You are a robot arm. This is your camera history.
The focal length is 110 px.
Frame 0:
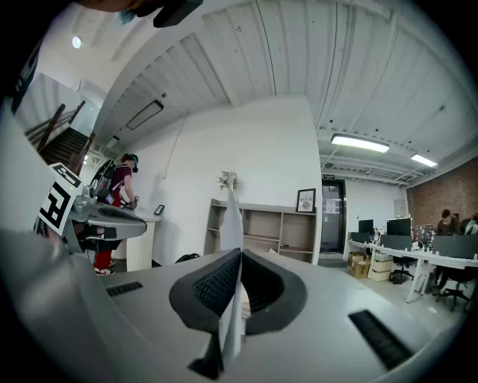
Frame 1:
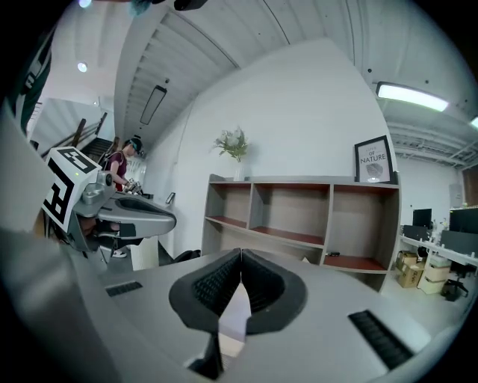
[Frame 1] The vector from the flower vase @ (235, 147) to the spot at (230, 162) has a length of 0.18 m.
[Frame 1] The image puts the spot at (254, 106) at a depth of 0.77 m.
